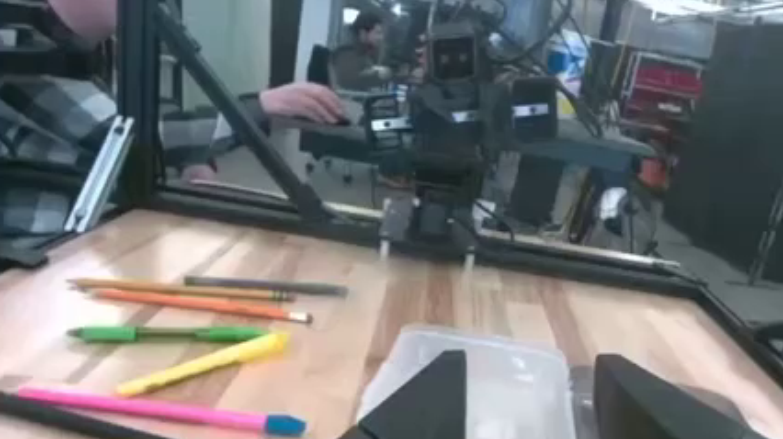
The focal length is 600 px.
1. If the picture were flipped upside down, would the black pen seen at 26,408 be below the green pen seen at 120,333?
No
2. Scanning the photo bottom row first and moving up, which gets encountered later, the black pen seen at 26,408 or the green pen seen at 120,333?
The green pen
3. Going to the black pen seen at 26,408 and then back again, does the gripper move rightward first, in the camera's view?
No
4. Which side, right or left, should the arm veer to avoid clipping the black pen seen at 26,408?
Right
